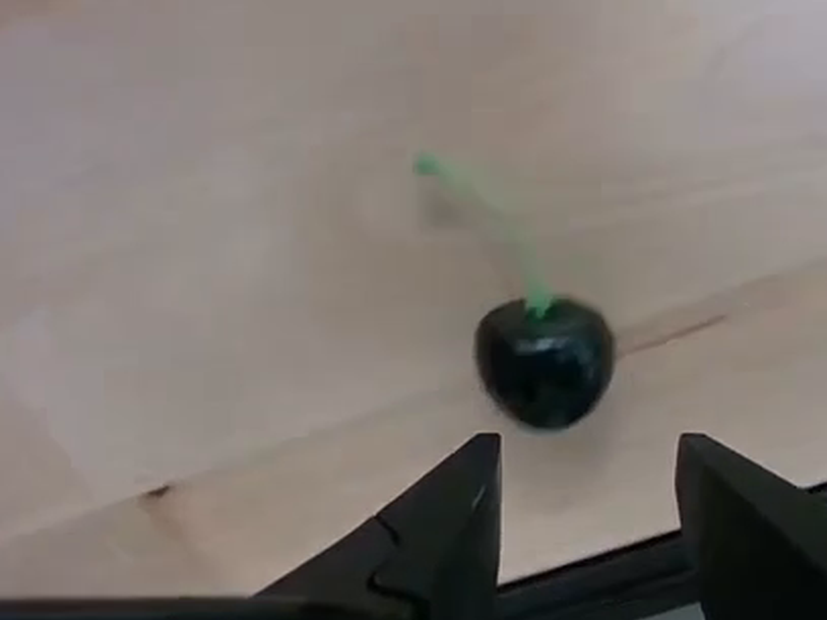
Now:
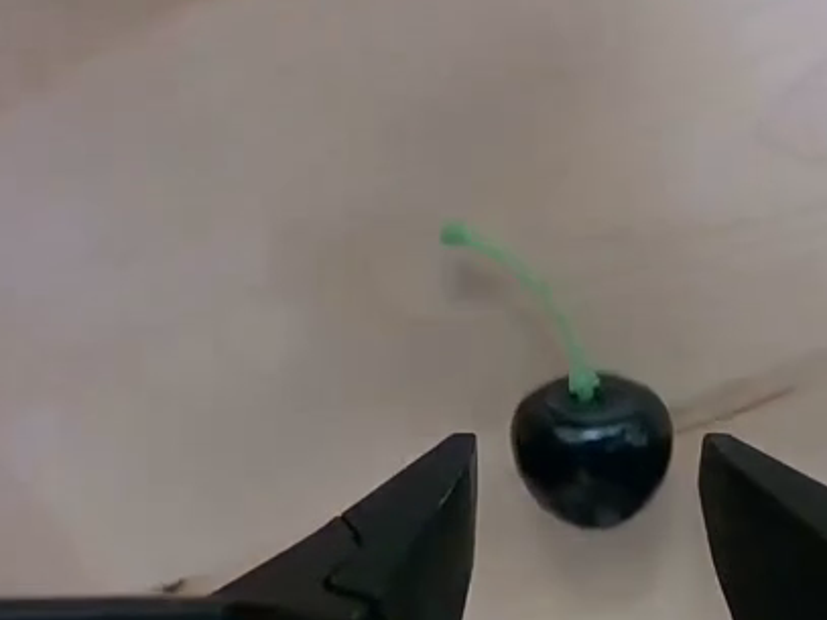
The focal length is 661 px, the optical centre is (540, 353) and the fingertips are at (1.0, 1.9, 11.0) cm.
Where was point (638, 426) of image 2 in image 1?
[585, 342]
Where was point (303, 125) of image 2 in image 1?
[286, 57]
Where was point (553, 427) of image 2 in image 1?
[509, 341]
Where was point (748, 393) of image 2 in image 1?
[684, 319]
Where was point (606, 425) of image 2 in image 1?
[555, 338]
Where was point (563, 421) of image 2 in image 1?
[518, 336]
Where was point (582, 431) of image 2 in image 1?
[534, 344]
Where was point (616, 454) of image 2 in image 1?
[566, 364]
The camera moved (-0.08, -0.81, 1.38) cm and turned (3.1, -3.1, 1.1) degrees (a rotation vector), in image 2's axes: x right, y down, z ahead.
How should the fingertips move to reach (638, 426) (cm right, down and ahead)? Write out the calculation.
In image 1: (585, 342)
Lens distortion: small
With the camera's turn undone = (585, 342) rotated by (-3.1, 3.1, -1.1) degrees = (621, 377)
Shift in y = 377 - 426 = -49 px
Pixels from centre = 377 - 353 = 24 px
Depth = (focal length · move down - pixels from centre · move ahead) / shift = (661 · (-0.81) - 24 · 1.38) / (-49) = (-535.41 - 33.12) / (-49) = -568.53 / (-49) = 11.6 cm
Right of the camera = (x - centre x) · depth / focal length = (638 - 540) · 11.6 / 661 = 1.7 cm
Down from the camera = (y - centre y) · depth / focal length = (426 - 353) · 11.6 / 661 = 1.3 cm
Offset = (right, down, depth) - fingertips = (1.7, 1.3, 11.6) - (1.0, 1.9, 11.0) = (0.7, -0.6, 0.6) cm
If I closed now, would that point be between the fingertips? maybe
